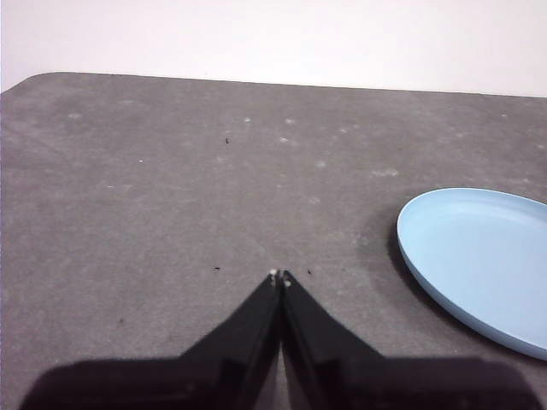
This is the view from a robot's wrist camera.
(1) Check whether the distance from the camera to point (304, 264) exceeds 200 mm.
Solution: Yes.
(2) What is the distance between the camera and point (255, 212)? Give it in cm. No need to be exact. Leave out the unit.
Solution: 38
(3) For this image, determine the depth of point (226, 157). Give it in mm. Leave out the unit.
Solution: 473
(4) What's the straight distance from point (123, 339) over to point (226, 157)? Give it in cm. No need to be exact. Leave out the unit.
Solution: 27
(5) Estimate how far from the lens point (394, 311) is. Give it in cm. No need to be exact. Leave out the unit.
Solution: 29
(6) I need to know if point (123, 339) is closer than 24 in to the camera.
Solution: Yes.
